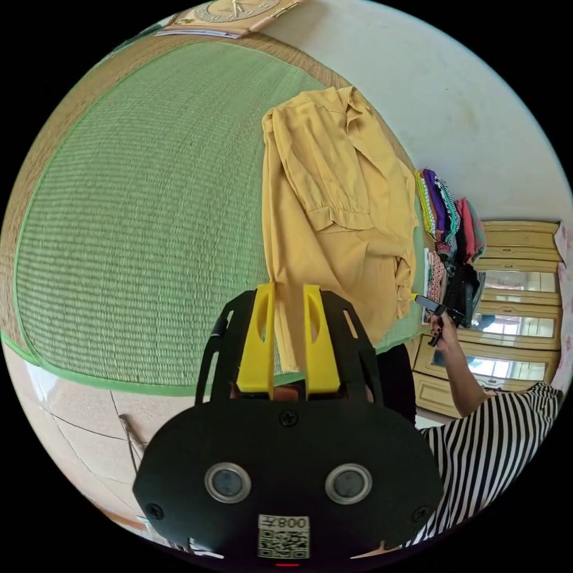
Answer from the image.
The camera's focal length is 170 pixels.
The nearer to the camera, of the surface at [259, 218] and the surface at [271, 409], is the surface at [271, 409].
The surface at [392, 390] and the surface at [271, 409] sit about 16 inches from each other.
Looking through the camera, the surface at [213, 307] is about 6 inches away.
